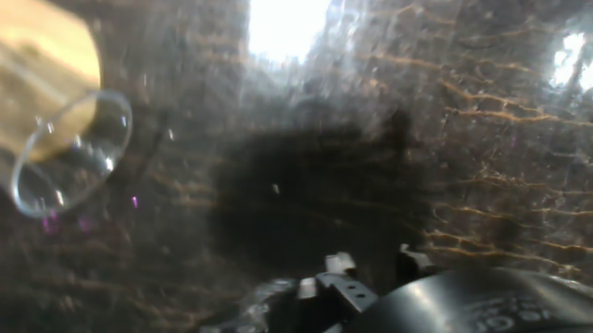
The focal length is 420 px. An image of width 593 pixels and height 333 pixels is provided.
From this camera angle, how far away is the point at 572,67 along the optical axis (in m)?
0.403

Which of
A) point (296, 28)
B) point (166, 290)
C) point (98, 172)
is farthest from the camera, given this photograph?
point (166, 290)

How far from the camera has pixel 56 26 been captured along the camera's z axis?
1.227ft

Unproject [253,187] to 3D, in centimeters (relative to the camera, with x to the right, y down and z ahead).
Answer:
(-5.0, 1.8, 42.1)

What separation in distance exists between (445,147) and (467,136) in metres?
0.024

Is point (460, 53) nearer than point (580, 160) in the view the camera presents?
Yes

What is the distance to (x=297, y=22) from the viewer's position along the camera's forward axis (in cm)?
38.5

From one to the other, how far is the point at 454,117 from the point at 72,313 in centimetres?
44.8

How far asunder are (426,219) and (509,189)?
3.48 inches

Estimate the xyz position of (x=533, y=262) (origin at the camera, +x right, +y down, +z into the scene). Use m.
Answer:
(0.248, 0.100, 0.453)

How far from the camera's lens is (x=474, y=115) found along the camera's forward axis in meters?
0.410

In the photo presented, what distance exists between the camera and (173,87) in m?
0.395

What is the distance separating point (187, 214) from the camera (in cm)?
42.7

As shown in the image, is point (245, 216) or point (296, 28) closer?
point (296, 28)

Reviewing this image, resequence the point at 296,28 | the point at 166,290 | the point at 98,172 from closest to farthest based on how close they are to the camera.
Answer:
the point at 296,28
the point at 98,172
the point at 166,290

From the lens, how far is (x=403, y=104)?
0.406 meters

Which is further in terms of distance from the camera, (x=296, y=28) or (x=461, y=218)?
(x=461, y=218)

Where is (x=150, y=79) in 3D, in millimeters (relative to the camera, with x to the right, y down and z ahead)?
(-142, -84, 392)

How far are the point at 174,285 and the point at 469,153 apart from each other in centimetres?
33.4

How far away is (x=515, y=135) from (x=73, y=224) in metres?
0.451

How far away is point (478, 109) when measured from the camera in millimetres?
409

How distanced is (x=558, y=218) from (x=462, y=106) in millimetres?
162

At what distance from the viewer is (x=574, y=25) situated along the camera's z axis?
0.394 m
